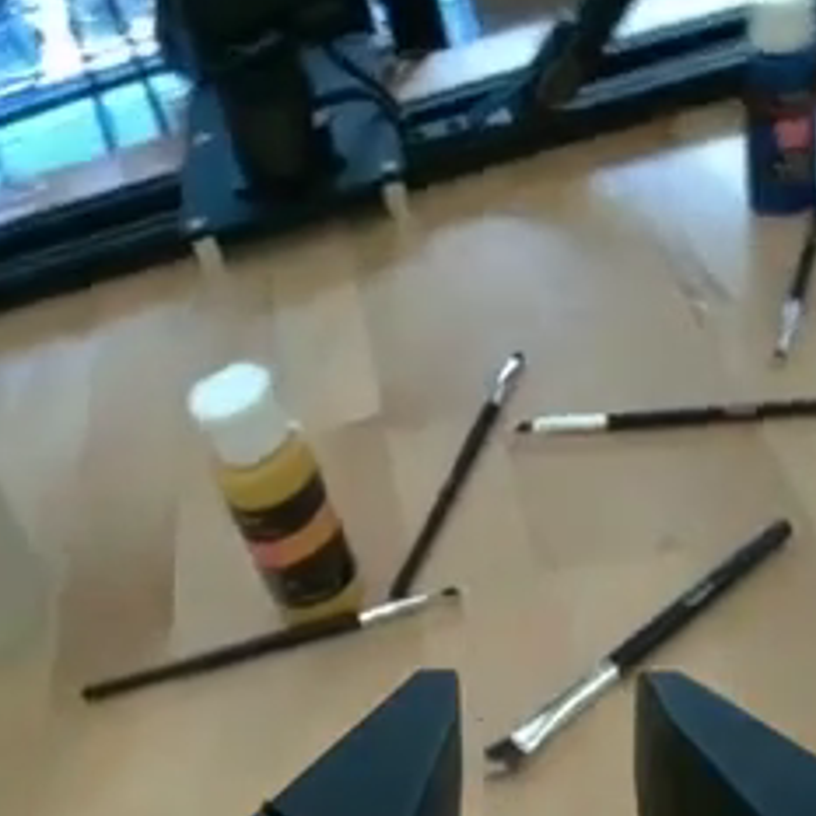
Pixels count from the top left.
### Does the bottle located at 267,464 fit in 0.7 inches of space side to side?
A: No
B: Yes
A

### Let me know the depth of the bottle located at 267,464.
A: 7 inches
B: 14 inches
B

